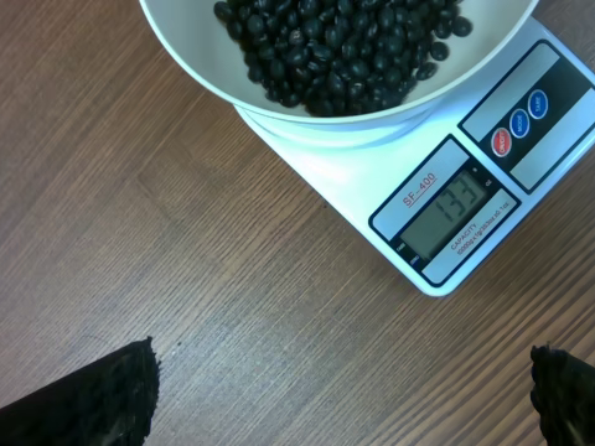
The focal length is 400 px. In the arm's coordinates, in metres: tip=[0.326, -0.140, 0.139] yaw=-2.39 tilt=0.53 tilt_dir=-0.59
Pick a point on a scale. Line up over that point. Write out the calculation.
Scale: at (434, 187)
Spot straight below the gripper: (386, 295)
Gap right in the image: about 0.028 m
Gap up in the image: about 0.062 m
Image right, in the arm's axes = (cos(yaw), sin(yaw)) = (cos(-2.39), sin(-2.39)) = (-0.731, -0.683)
Image up, in the arm's axes = (-sin(yaw), cos(yaw)) = (0.683, -0.731)
Move = gap right * image right + gap up * image up = 0.028 * (-0.731, -0.683) + 0.062 * (0.683, -0.731) = (0.022, -0.064) m
Target = tip + move = (0.326, -0.140) + (0.022, -0.064) = (0.348, -0.204) m
Distance to move = sqrt(0.022^2 + (-0.064)^2) = 0.068 m
Lined up before the move (within 0.02 m)? 0.068 >= 0.02, so no
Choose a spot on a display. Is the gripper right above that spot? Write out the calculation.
Display: at (450, 209)
Spot straight below the gripper: (386, 295)
Gap right in the image: about 0.037 m
Gap up in the image: about 0.049 m
Image right, in the arm's axes = (cos(yaw), sin(yaw)) = (cos(-2.39), sin(-2.39)) = (-0.731, -0.683)
Image up, in the arm's axes = (-sin(yaw), cos(yaw)) = (0.683, -0.731)
Move = gap right * image right + gap up * image up = 0.037 * (-0.731, -0.683) + 0.049 * (0.683, -0.731) = (0.006, -0.061) m
Target = tip + move = (0.326, -0.140) + (0.006, -0.061) = (0.332, -0.201) m
Distance to move = sqrt(0.006^2 + (-0.061)^2) = 0.061 m
Lined up (within 0.02 m)? 0.061 >= 0.02, so no
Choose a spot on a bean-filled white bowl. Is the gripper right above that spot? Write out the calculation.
Bean-filled white bowl: at (197, 42)
Spot straight below the gripper: (386, 295)
Gap right in the image: about -0.080 m
Gap up in the image: about 0.119 m
Image right, in the arm's axes = (cos(yaw), sin(yaw)) = (cos(-2.39), sin(-2.39)) = (-0.731, -0.683)
Image up, in the arm's axes = (-sin(yaw), cos(yaw)) = (0.683, -0.731)
Move = gap right * image right + gap up * image up = -0.080 * (-0.731, -0.683) + 0.119 * (0.683, -0.731) = (0.140, -0.032) m
Target = tip + move = (0.326, -0.140) + (0.140, -0.032) = (0.466, -0.172) m
Distance to move = sqrt(0.140^2 + (-0.032)^2) = 0.144 m
Lined up (within 0.02 m)? 0.144 >= 0.02, so no
